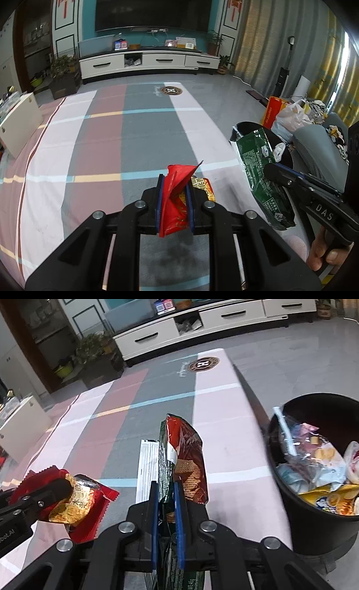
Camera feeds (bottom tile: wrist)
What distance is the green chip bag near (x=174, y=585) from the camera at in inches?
3.6
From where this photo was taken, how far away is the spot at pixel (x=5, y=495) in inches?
5.5
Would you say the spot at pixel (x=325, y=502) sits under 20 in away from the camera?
yep
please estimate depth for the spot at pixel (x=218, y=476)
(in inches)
10.2
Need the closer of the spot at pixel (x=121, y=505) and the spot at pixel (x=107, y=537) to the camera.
spot at pixel (x=107, y=537)
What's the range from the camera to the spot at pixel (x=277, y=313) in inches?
57.6
